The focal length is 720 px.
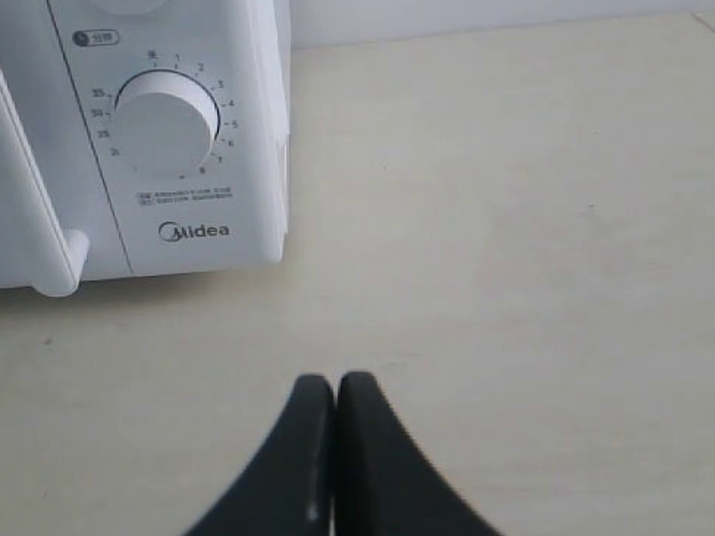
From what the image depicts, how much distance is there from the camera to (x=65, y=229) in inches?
13.97

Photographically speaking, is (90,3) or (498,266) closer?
(90,3)

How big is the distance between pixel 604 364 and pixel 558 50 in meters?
0.36

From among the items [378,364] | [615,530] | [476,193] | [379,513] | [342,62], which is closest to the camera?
[379,513]

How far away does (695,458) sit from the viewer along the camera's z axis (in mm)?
302

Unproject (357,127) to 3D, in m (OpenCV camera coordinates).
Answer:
(0.000, -0.105, 0.536)

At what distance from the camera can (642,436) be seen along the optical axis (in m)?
0.31

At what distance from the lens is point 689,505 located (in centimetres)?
28.6

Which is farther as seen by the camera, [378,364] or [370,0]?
[370,0]

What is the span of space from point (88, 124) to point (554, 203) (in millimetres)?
272

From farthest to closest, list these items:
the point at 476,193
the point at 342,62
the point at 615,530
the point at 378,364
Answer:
the point at 342,62
the point at 476,193
the point at 378,364
the point at 615,530

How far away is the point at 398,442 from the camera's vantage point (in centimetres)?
9.4

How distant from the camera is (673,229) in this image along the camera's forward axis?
41.7cm

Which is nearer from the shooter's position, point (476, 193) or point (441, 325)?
point (441, 325)

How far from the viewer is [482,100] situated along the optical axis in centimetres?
55.6

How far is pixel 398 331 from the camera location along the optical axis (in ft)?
1.20

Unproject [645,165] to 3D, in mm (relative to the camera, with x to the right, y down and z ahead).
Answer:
(185, -67, 471)

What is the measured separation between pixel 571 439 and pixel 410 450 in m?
0.24

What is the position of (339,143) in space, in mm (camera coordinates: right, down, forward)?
(-13, -90, 520)

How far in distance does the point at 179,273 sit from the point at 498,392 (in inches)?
7.49

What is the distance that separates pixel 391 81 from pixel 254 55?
0.29 meters

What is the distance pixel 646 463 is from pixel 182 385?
206 millimetres

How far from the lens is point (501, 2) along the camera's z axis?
0.65 metres
